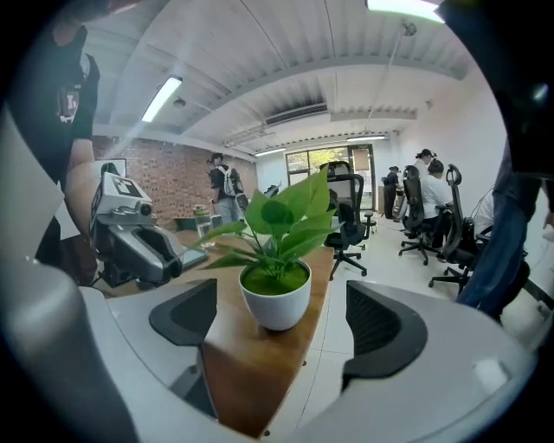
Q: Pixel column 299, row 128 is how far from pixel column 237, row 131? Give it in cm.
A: 174.7 centimetres
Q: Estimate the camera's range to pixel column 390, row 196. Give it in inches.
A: 118.0 inches
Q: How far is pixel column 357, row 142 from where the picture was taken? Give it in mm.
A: 3987 millimetres
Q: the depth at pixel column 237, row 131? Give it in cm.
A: 326.5 centimetres
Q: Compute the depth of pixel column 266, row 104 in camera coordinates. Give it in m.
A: 2.271 metres
